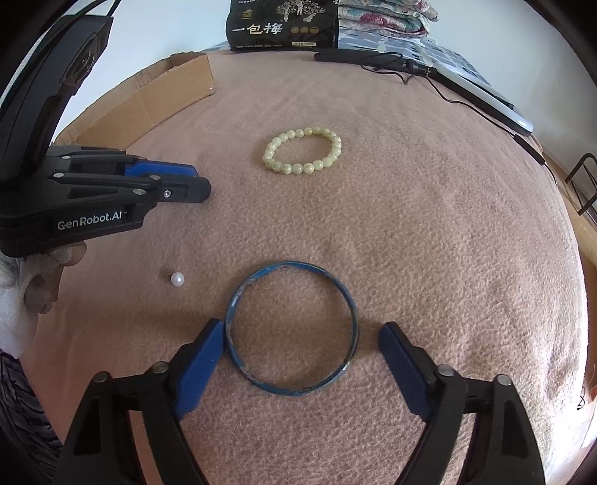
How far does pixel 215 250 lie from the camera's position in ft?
0.43

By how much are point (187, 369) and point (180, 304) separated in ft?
0.20

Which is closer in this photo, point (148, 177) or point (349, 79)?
point (148, 177)

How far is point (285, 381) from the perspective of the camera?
0.332 feet

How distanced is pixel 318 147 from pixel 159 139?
0.585ft

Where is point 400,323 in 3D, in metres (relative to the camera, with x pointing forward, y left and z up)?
(0.112, -0.054, -0.034)

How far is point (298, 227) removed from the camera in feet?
0.45

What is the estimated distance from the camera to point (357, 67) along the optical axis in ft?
0.89

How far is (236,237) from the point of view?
0.14m

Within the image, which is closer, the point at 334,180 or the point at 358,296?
the point at 358,296

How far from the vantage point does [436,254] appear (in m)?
0.13

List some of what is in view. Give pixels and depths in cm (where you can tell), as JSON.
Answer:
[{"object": "blue bangle", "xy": [292, 327]}, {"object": "open cardboard box", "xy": [149, 100], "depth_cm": 17.4}, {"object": "pale green bead bracelet", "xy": [303, 152]}]

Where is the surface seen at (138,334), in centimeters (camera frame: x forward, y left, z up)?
(11.1, 10.0, -4.7)

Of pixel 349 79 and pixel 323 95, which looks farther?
pixel 349 79

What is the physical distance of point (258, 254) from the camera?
130 millimetres

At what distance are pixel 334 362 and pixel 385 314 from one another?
0.04 m

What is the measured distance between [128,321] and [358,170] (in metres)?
0.19

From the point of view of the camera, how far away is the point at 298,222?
0.14 metres
